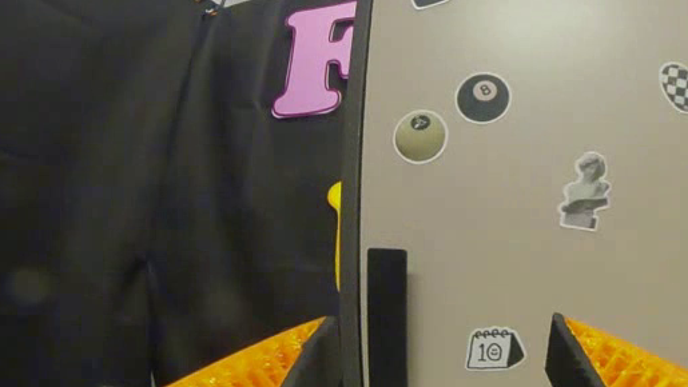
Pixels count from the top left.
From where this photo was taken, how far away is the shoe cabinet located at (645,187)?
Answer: 10.0 inches.
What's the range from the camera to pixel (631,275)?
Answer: 9.9 inches.
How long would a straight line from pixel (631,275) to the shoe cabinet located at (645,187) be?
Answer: 2.9 inches.
